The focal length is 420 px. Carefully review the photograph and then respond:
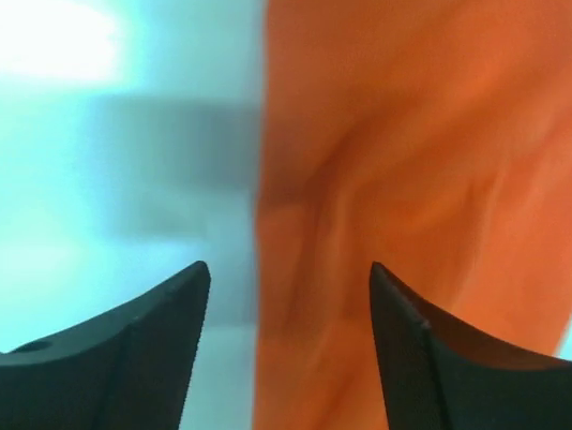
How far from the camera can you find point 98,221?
160mm

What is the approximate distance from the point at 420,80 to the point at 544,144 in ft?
0.249

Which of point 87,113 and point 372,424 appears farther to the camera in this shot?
point 372,424

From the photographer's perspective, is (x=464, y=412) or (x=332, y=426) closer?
(x=464, y=412)

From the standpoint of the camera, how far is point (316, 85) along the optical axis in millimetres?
156

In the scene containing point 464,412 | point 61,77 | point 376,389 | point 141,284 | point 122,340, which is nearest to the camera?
point 464,412

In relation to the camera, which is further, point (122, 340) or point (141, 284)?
point (141, 284)

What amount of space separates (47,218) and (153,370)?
8.6cm

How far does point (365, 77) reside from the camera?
0.157 metres

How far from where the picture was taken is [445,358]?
7.0cm

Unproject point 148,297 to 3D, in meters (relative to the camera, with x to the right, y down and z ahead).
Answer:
(-0.035, 0.021, 0.109)

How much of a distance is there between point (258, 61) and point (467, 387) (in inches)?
4.97

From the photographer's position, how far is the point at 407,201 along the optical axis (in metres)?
0.185

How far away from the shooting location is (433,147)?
0.177 meters

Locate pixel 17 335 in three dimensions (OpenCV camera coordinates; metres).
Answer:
(-0.107, 0.048, 0.170)

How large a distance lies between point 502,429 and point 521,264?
0.636 ft

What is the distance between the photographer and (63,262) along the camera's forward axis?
0.534 ft

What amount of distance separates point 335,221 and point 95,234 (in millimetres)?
95

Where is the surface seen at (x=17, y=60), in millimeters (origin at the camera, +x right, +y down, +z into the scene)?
(-84, -48, 134)

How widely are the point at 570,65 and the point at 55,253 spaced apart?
0.749 ft

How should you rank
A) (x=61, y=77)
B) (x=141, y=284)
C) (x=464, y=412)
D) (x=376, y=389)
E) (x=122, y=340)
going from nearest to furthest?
(x=464, y=412), (x=122, y=340), (x=61, y=77), (x=141, y=284), (x=376, y=389)

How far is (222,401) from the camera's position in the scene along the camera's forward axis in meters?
0.210

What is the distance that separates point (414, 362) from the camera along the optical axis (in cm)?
9.0
